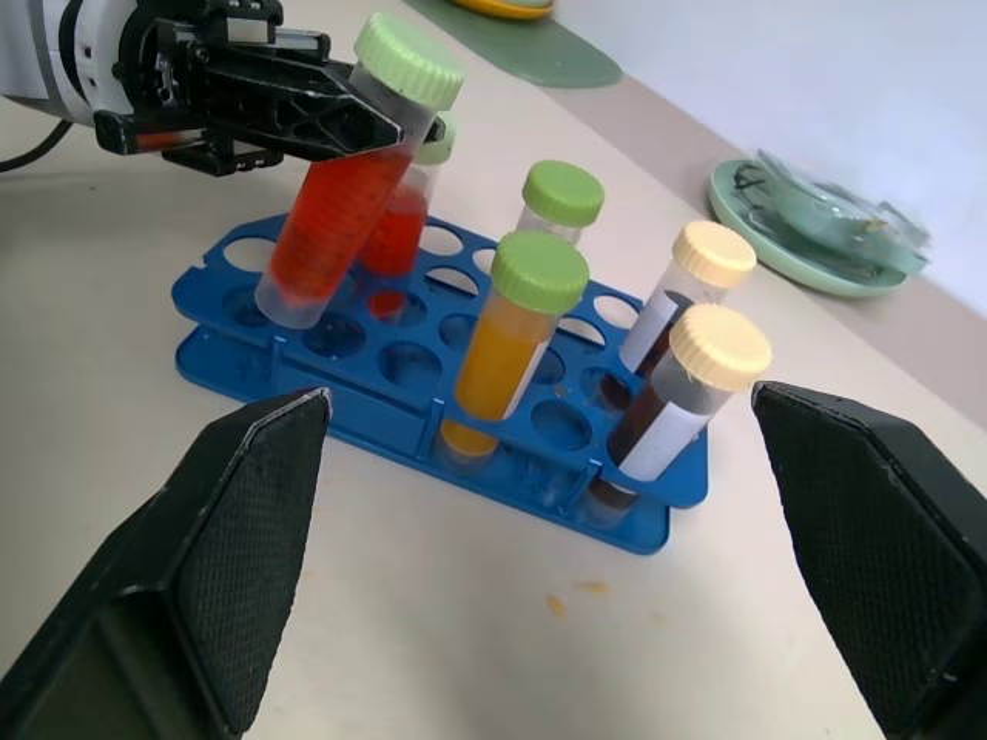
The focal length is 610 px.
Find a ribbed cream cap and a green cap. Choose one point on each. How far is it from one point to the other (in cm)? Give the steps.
Ribbed cream cap: at (717, 346), depth ≈ 20.7 cm
Green cap: at (540, 270), depth ≈ 20.9 cm
Offset in the image plane ≈ 6.6 cm
Depth offset = 20.9 - 20.7 = 0.2 cm
Total distance = √(offset in the image plane² + depth offset²) = √(6.6² + 0.2²) = 6.6 cm
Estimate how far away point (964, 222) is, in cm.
55.1
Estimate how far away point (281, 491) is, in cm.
8.0
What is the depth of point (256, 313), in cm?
26.3
